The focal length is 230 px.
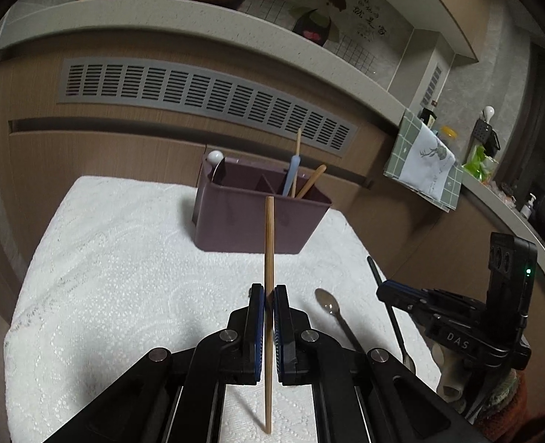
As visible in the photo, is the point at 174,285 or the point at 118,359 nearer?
the point at 118,359

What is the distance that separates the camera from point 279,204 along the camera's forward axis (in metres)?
0.292

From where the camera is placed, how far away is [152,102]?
293 millimetres

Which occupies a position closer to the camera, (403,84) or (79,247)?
(79,247)

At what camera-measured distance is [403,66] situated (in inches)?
34.10

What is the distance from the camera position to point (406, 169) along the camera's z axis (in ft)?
1.737

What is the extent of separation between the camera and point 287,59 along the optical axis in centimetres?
30.0

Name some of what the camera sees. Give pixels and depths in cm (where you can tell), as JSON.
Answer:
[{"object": "maroon caddy", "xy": [255, 221], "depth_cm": 29.9}, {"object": "wooden chopstick", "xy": [269, 262]}, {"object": "cloth-covered table", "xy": [119, 269], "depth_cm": 21.8}]

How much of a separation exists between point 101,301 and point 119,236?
10.2cm

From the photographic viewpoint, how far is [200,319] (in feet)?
0.720

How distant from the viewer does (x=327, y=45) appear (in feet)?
2.527

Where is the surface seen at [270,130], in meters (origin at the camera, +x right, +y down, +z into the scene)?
(-0.004, -0.169, 0.399)

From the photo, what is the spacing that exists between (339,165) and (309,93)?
18.8 centimetres

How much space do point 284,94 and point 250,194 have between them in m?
0.222

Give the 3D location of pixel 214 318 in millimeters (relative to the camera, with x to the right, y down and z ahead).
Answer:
(-64, 106, 228)

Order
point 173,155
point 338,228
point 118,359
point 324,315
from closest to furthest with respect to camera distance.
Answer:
point 118,359
point 324,315
point 173,155
point 338,228

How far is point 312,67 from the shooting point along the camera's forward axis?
12.51 inches

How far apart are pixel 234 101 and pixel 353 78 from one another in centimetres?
22.8
